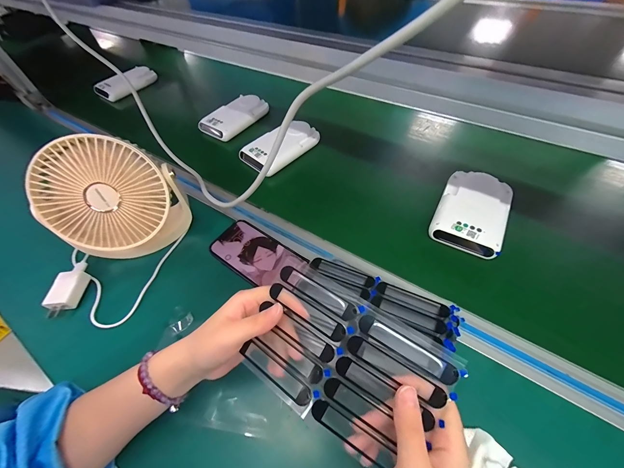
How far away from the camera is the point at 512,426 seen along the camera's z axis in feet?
1.187

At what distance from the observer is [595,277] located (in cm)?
77.7

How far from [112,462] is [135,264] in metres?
0.242

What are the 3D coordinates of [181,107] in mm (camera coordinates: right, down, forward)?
(-486, -470, 997)

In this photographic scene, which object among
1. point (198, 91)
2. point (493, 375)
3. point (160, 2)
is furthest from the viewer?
point (198, 91)

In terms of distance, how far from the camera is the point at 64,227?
0.340 metres

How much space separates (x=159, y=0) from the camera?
53.6 centimetres

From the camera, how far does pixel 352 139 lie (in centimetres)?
67.5

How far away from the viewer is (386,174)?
0.727 meters

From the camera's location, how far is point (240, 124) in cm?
59.3

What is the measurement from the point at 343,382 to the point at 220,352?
0.351 feet

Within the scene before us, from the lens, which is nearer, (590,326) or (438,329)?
(438,329)

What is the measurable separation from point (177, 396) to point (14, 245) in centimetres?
159.4

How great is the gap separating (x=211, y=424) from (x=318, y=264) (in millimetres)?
207

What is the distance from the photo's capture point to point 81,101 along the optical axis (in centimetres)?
79.8

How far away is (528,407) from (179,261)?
21.29 inches

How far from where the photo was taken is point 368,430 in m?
0.207

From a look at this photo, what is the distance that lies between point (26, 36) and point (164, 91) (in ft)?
1.084

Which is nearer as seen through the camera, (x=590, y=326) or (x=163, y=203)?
(x=163, y=203)

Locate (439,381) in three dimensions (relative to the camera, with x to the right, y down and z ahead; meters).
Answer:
(0.096, 0.111, 0.202)

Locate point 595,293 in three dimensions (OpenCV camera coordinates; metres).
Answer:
(0.810, 0.171, 0.770)

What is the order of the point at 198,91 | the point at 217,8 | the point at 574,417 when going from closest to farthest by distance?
the point at 574,417 → the point at 217,8 → the point at 198,91

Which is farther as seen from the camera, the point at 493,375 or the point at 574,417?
the point at 493,375
